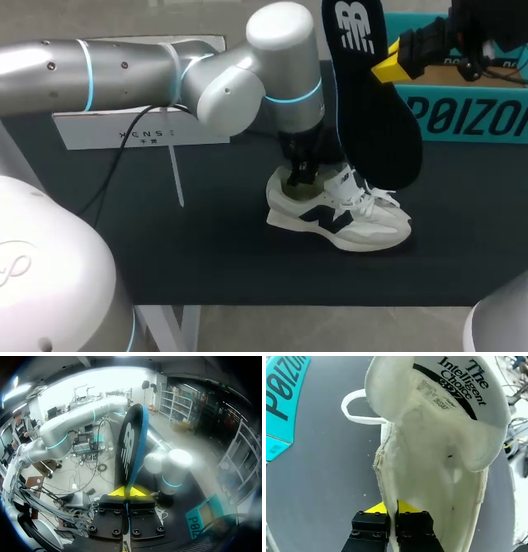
<question>Camera-to-point (303, 438) range? I need it in cm. Answer in JSON.</question>
<answer>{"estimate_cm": 19.3}</answer>
<question>Where along the depth axis is point (345, 377), counting from the camera? I need it in cm. Answer in JSON.</question>
<answer>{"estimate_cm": 21.4}</answer>
<question>how far point (303, 438) from point (351, 446)
I need it in cm. Answer in JSON.</question>
<answer>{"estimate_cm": 12.5}</answer>
<question>From the camera's point of view, which is nearer: point (357, 397) or point (318, 491)? Answer in JSON.</question>
<answer>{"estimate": "point (318, 491)"}</answer>
